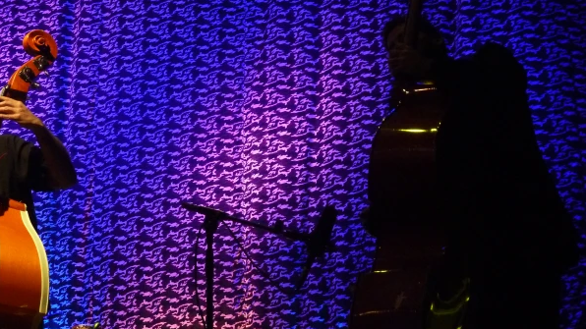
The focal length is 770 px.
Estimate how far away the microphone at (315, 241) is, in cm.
327.5
